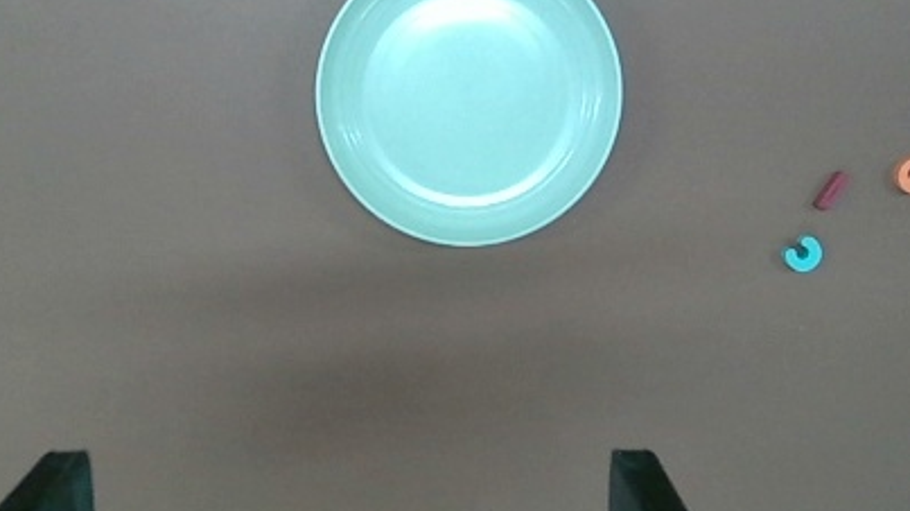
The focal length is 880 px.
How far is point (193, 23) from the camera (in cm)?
58.5
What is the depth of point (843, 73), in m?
0.590
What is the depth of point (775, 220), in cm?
59.9
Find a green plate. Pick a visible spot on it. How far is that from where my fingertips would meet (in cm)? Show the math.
Where the fingertips would meet: at (354, 470), depth ≈ 16.4 cm
Green plate: at (470, 73), depth ≈ 58.3 cm
Forward = object depth − fingertip depth = 58.3 − 16.4 = 41.9 cm
Right of the fingertips ≈ 5.1 cm
Down from the fingertips ≈ -10.5 cm
Distance = √(forward² + right² + down²) = √(41.9² + 5.1² + (-10.5)²) = 43.5 cm
